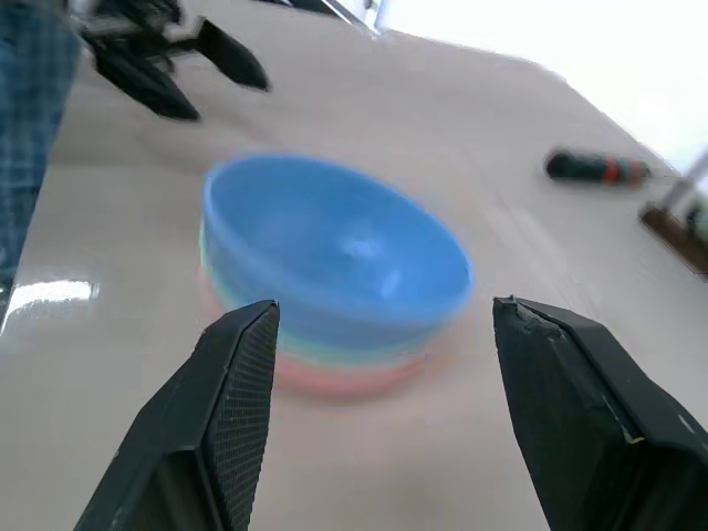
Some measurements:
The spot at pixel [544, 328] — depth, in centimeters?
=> 7.7
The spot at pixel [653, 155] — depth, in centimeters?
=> 65.3
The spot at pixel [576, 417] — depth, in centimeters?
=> 6.4
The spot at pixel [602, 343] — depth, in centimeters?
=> 7.0
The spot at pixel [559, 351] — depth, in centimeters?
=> 7.1
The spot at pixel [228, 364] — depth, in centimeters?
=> 6.9
